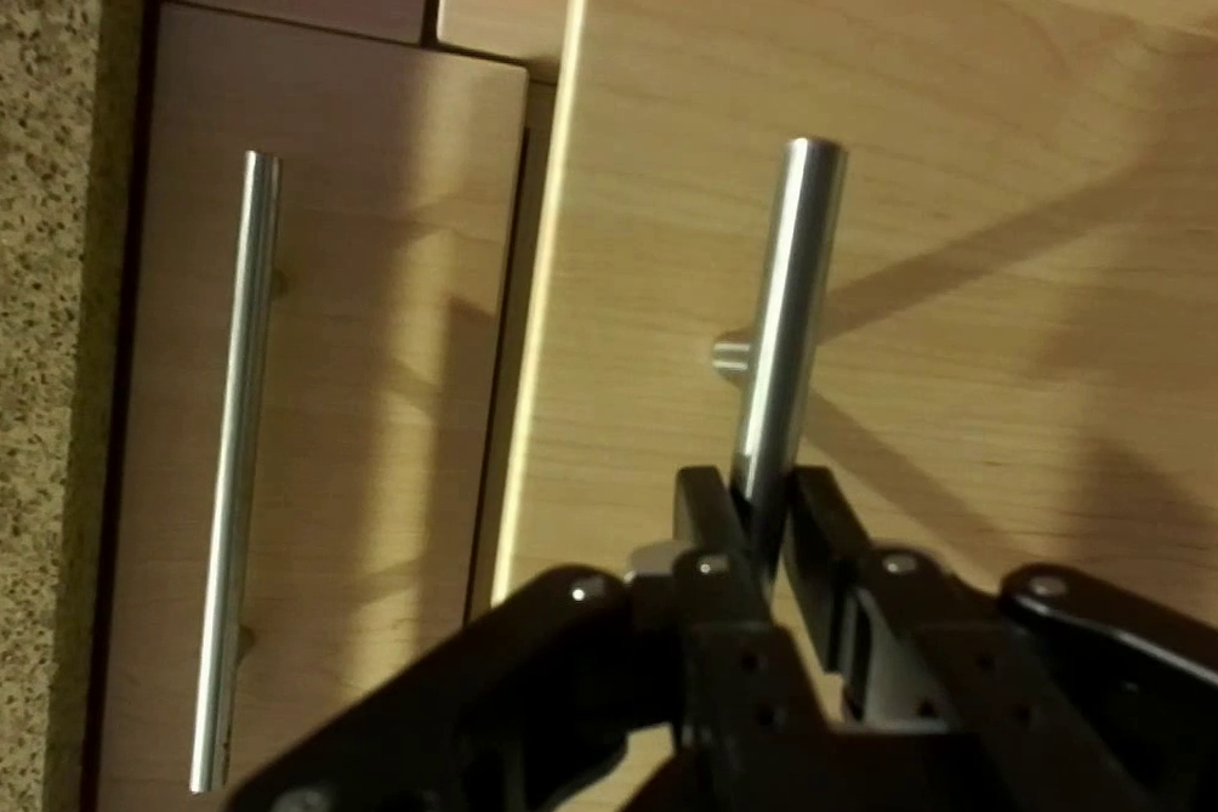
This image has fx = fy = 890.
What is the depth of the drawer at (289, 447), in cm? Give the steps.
Physical span ≈ 12.2 cm
Opposite edges: (123, 431), (482, 466)
Span in pixels = √((482 − 123)² + (466 − 431)²) = 361 px
Depth = focal length × physical span ÷ span in pixels = 890 × 12.2 ÷ 361 = 30.1 cm
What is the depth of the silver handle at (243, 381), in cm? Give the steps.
Physical span ≈ 20.6 cm
Opposite edges: (206, 790), (265, 154)
Span in pixels = √((265 − 206)² + (790 − 154)²) = 639 px
Depth = focal length × physical span ÷ span in pixels = 890 × 20.6 ÷ 639 = 28.7 cm
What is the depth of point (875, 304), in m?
0.19
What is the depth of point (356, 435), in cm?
31.7
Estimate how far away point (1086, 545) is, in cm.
20.1
